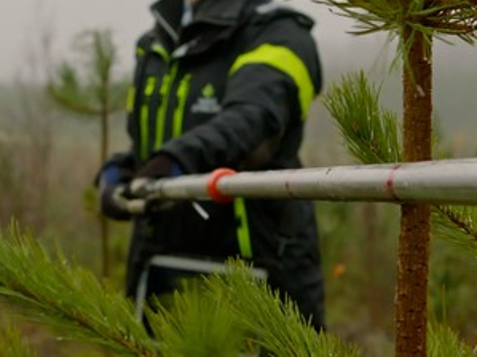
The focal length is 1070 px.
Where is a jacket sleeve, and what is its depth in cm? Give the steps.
Pixel: (256, 96)
Opposite edges: (197, 172), (310, 19)
Span in pixels = √((310 − 197)² + (172 − 19)²) = 190 px
Physical span ≈ 38.1 cm
Depth = focal length × physical span / span in pixels = 1070 × 38.1 / 190 = 214.6 cm
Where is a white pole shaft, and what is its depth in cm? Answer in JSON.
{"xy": [445, 184], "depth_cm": 95.9}
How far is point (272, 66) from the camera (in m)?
2.16
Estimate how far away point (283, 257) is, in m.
2.27
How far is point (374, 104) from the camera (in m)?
1.30
